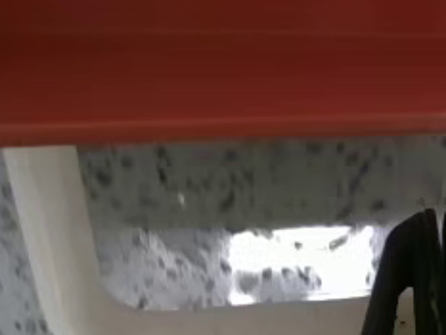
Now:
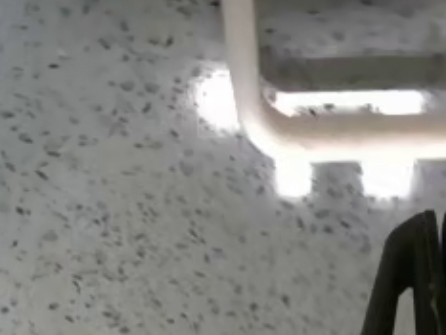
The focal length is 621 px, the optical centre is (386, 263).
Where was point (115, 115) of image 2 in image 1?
out of view
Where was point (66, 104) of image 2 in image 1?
out of view
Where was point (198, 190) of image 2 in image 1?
out of view
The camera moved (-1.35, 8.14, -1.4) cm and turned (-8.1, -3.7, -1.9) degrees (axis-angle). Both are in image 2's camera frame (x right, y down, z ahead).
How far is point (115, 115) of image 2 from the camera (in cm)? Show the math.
Match in image 1: out of view, so can't triangulate
Estimated depth ~ 18.5 cm
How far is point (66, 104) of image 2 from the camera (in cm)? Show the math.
Match in image 1: out of view, so can't triangulate
Estimated depth ~ 18.1 cm
